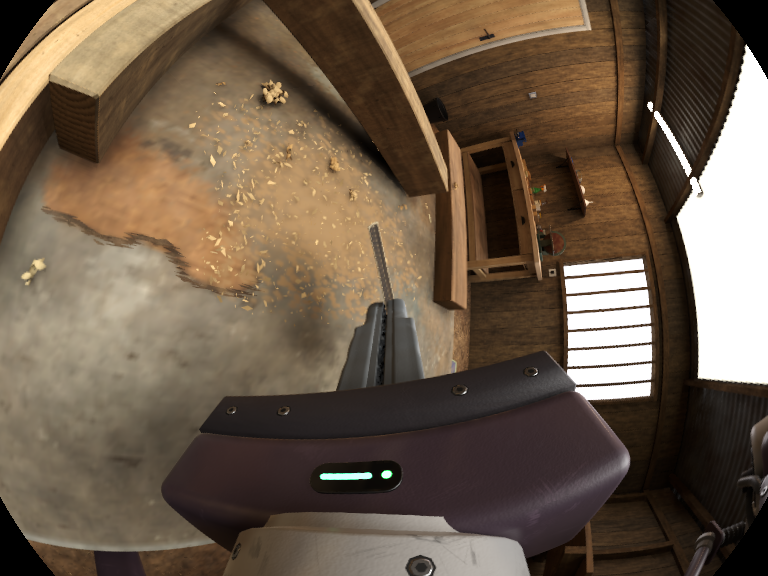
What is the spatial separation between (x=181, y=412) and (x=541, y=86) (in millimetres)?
3309

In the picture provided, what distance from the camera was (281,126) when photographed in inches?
9.17

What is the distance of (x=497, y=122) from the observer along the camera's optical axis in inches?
98.55

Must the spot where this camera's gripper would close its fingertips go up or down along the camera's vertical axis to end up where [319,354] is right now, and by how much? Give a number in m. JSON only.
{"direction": "down", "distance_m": 0.049}

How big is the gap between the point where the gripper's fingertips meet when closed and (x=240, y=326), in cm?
12.4

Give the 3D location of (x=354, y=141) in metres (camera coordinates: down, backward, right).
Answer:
(-0.209, -0.335, -0.042)

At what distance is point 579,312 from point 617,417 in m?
1.234

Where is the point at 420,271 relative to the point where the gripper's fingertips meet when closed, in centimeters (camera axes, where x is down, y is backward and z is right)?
(-4.9, -27.7, 6.1)

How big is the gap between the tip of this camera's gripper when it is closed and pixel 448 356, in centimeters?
40.3

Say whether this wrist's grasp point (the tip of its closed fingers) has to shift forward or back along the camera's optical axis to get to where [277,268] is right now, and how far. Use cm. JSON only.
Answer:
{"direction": "forward", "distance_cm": 4.5}

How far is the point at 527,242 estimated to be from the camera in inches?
88.63

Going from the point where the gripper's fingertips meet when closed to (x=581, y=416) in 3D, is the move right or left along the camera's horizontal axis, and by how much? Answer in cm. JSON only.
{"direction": "right", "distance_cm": 3.9}

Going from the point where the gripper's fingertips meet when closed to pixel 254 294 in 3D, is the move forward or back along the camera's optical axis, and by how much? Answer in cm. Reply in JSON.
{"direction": "forward", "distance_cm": 2.5}

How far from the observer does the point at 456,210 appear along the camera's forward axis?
0.540 metres

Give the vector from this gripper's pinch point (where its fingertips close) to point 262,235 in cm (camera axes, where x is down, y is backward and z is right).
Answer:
(-6.8, -3.4, -11.3)

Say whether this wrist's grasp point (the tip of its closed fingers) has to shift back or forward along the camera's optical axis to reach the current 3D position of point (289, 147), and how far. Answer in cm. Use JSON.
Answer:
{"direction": "forward", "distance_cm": 5.5}

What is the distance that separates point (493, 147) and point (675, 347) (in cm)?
314.5

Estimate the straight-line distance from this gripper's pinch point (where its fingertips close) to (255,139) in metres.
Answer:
0.212

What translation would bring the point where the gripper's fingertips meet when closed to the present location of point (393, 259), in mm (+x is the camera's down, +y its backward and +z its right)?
(-63, -208, 11)

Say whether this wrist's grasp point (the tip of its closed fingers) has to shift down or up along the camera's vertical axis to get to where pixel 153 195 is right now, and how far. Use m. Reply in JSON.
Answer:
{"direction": "up", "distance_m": 0.090}
